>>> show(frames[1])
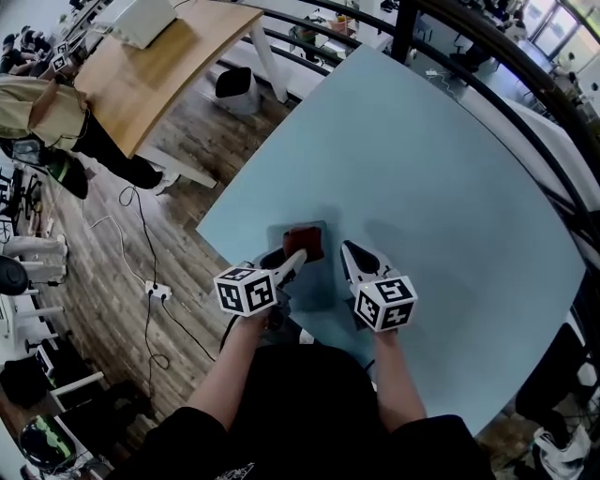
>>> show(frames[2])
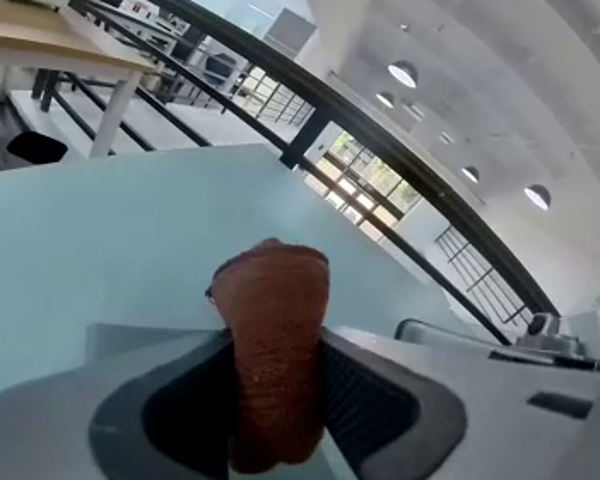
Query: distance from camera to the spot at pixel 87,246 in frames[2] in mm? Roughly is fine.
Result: 168mm
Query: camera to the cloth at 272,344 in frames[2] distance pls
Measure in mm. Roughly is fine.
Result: 94mm
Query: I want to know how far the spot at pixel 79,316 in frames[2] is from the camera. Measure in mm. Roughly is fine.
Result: 133mm
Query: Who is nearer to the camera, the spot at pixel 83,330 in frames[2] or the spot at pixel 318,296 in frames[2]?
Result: the spot at pixel 318,296 in frames[2]
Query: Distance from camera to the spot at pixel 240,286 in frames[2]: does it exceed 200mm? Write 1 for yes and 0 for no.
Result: 0
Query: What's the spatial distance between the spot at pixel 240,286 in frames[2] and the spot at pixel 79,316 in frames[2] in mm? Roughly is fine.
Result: 128mm
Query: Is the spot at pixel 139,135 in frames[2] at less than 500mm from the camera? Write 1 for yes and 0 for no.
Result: 0
